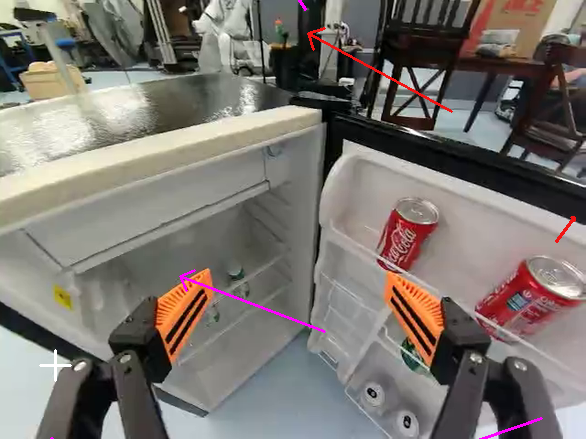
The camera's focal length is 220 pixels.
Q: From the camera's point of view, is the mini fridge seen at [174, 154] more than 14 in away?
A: nope
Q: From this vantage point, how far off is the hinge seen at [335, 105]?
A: 12.8 in
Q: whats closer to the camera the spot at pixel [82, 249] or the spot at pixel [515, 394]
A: the spot at pixel [515, 394]
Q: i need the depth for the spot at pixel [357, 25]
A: 106.5 in
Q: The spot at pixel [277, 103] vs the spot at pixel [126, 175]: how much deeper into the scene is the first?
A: 5.4 in
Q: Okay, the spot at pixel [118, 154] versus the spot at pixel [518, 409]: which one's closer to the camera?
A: the spot at pixel [518, 409]
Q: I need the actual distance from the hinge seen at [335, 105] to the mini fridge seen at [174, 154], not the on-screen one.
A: 9.2 in
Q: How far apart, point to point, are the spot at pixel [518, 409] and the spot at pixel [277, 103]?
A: 15.6 in
